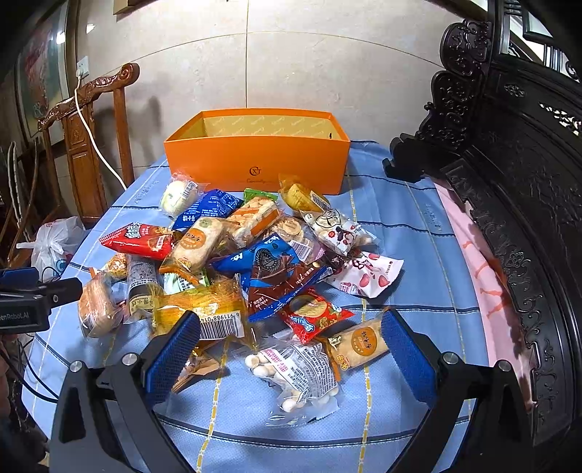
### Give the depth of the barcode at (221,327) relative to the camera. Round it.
roughly 0.18 m

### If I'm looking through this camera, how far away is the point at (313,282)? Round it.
roughly 0.24 m

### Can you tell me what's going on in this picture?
A pile of packaged snacks in colourful wrappers sits on a blue cloth in front of an open orange box, with dark gripper parts at the lower edge and carved dark wood on the right.

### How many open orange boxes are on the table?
Just one

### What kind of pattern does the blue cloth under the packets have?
Striped

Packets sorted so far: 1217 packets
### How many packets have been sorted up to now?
So far, 1217 packets have been sorted.

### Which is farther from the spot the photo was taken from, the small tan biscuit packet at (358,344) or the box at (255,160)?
the box

